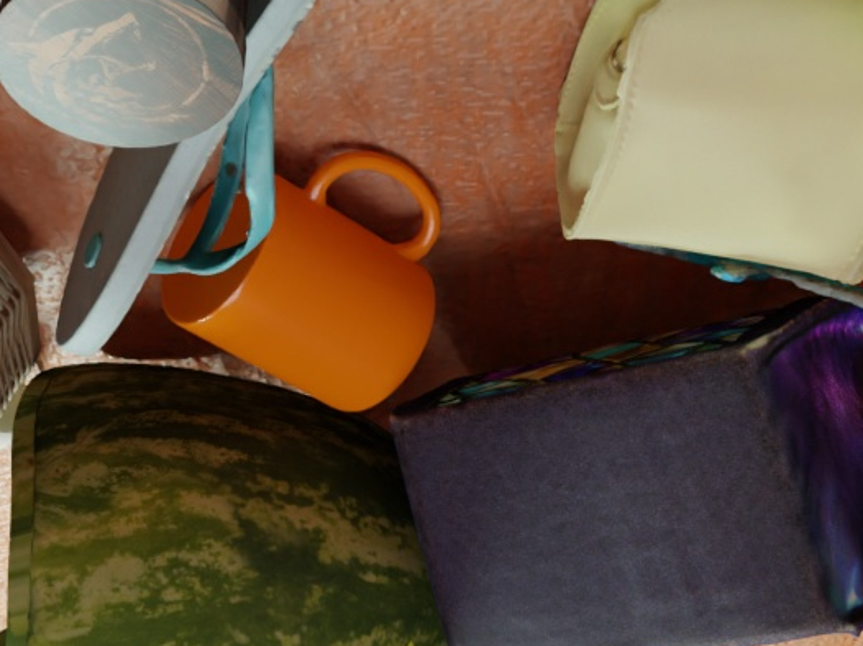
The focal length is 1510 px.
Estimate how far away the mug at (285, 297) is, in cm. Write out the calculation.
Edges: (160, 283), (434, 283)
True size ~ 12.1 cm
Size in pixels = 434 - 160 = 274 px
Depth = focal length * true size / size in pixels = 1510 * 12.1 / 274 = 66.7 cm
